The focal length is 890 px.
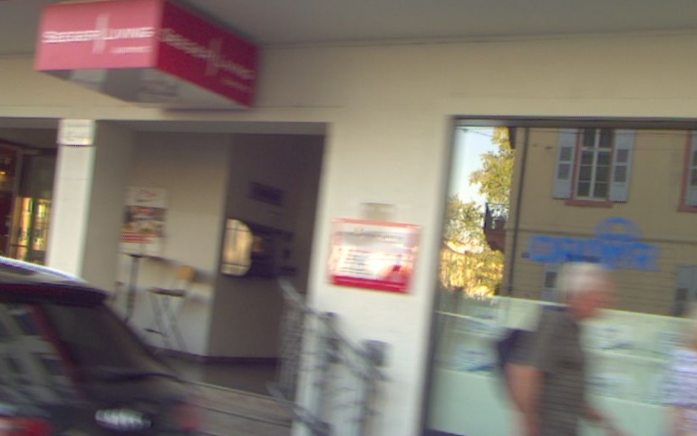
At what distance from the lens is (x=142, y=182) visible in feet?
35.6

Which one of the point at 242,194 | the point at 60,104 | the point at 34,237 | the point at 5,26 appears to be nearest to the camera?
the point at 5,26

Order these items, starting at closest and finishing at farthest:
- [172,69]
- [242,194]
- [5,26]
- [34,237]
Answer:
1. [172,69]
2. [5,26]
3. [242,194]
4. [34,237]

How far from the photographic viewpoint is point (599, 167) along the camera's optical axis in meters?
11.9

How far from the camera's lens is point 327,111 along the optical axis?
723 centimetres

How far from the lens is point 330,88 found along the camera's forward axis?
7.25 m

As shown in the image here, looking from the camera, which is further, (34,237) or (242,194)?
(34,237)

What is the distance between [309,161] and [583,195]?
144 inches

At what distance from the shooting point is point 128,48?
257 inches

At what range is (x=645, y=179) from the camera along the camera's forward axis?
38.0 feet

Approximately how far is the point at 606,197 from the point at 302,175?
13.0 feet

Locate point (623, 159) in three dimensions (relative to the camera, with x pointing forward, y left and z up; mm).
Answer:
(11740, -3541, 700)

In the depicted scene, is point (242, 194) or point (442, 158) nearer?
point (442, 158)

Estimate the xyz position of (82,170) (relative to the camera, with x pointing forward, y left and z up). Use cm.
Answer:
(854, 255, 42)

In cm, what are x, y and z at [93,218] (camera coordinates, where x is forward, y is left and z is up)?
(854, 244, -1)

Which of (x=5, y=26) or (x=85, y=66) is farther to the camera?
(x=5, y=26)

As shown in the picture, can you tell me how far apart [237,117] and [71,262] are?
2.25m

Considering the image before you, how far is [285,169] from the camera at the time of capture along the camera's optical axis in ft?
36.9

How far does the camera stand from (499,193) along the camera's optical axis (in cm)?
978

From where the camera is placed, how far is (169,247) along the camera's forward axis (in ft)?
34.5

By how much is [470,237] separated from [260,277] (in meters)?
2.62

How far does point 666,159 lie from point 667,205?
53 centimetres

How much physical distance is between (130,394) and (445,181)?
3.68 metres
